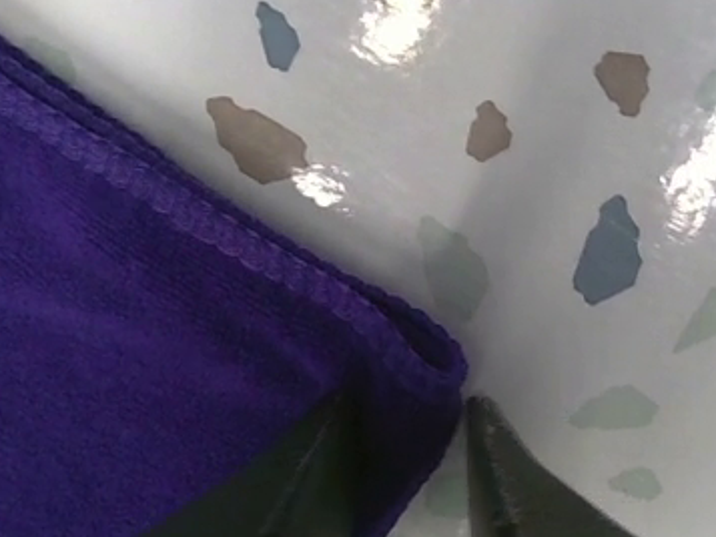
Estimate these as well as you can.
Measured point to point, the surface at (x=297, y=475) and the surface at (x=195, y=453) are 57mm apart.
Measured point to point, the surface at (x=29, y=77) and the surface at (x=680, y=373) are 126mm apart.
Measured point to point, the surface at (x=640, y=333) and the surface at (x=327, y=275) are 58mm apart.
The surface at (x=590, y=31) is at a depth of 127mm.
